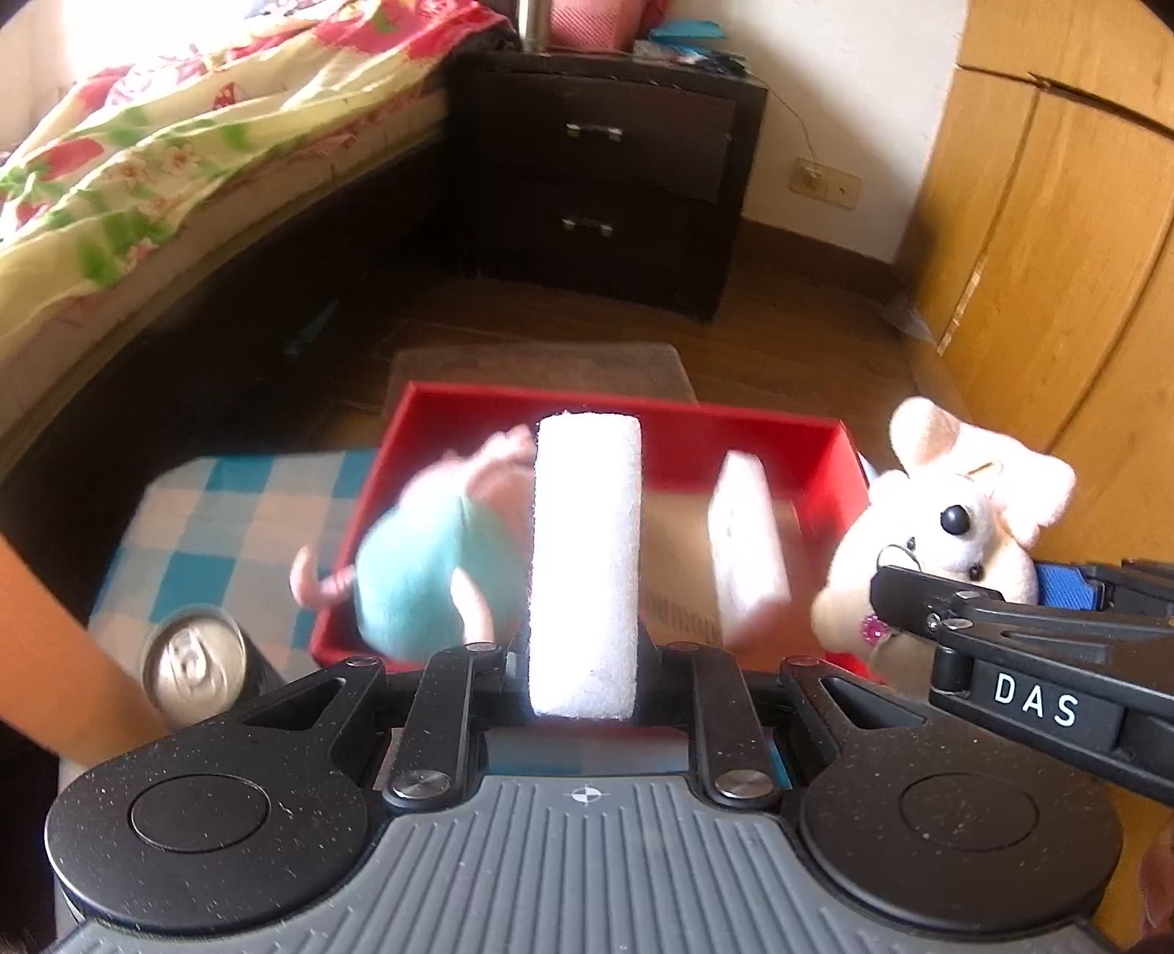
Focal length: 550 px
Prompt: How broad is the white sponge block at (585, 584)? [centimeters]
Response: The white sponge block at (585, 584): about 1.8 cm.

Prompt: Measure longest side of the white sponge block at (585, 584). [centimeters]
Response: Around 5.4 cm long.

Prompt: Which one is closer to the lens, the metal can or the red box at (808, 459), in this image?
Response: The metal can, I think.

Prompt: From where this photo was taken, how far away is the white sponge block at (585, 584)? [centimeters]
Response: Roughly 9.2 cm.

